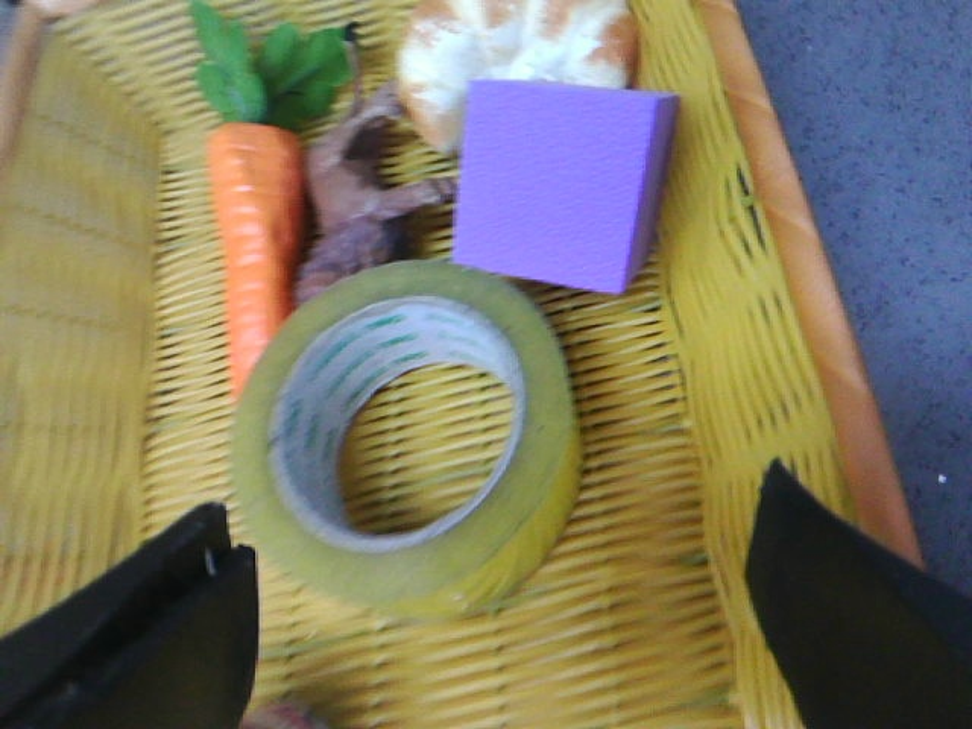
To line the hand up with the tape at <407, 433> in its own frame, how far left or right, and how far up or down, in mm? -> The sideways and vertical offset from the gripper's axis to the tape at <407, 433> is 33 mm to the left and 62 mm down.
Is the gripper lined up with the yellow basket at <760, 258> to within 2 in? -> no
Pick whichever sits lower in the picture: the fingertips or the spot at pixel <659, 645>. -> In the picture, the spot at pixel <659, 645> appears lower than the fingertips.
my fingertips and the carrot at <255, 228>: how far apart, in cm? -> Approximately 21.9 cm.
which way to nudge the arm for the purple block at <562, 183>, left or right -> The purple block at <562, 183>? right.
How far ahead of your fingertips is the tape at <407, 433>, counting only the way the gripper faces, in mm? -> Roughly 161 mm ahead of the tips.
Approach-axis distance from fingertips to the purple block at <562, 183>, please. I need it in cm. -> Looks like 14.4 cm.
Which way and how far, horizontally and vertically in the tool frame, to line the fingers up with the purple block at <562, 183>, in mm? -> Go 22 mm to the right and 36 mm up.
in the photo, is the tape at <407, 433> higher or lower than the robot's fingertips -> In the photo, the tape at <407, 433> appears higher than the robot's fingertips.
